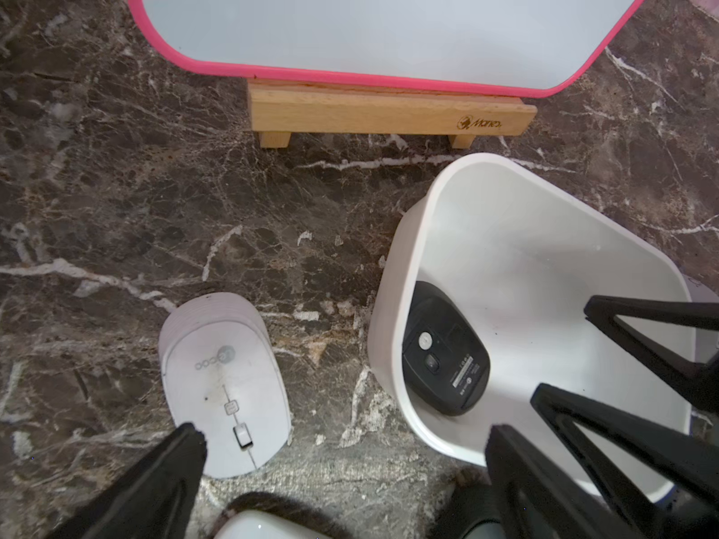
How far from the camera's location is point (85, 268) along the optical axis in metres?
0.162

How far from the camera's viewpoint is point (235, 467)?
0.546ft

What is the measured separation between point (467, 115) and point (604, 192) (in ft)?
0.724

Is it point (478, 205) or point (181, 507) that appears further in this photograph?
point (478, 205)

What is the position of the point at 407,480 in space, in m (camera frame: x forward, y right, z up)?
(0.218, 0.034, -0.142)

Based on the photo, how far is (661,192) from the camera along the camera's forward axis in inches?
13.83

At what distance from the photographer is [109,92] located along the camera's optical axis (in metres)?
0.174

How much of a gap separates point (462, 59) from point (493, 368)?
8.20 inches

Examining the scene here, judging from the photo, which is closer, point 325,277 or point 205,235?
point 205,235

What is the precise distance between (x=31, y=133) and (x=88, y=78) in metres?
0.043

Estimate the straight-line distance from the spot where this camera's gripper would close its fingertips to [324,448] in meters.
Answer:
0.123

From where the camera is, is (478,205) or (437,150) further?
(437,150)

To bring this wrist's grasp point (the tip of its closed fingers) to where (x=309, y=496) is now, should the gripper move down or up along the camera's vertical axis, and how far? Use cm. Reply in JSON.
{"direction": "down", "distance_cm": 8.7}

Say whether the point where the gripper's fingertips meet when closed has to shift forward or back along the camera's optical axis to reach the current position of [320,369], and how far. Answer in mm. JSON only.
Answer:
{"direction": "forward", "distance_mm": 108}

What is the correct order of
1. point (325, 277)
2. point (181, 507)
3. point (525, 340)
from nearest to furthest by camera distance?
point (181, 507) → point (325, 277) → point (525, 340)

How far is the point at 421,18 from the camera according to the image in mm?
158

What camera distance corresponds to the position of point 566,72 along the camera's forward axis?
21.5cm

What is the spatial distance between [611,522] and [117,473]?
8.46 inches

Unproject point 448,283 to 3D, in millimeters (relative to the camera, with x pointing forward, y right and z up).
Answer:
(239, 69, -11)

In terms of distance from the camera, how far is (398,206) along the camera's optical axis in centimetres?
23.6

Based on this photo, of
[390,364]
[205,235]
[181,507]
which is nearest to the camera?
[181,507]

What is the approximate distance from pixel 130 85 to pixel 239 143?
69 millimetres

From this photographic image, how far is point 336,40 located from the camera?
0.504 ft

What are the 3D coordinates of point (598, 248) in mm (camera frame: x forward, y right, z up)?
(239, 181, 15)

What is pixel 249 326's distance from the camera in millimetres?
165

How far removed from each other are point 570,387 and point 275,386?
0.259 metres

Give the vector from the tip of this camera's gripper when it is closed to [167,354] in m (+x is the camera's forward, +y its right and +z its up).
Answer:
(0.054, -0.093, 0.010)
